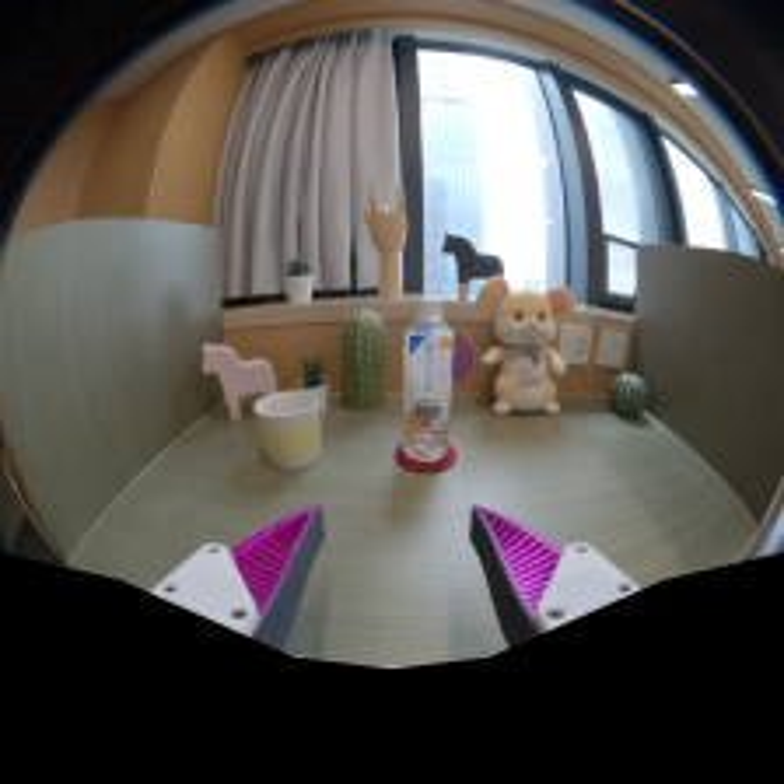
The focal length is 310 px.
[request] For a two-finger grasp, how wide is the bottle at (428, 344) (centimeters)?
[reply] Around 5.6 centimeters, I'd say.
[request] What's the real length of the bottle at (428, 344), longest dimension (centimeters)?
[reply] About 20.5 centimeters, I think.
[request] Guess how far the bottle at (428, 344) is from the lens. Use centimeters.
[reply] It's 35.3 centimeters away.
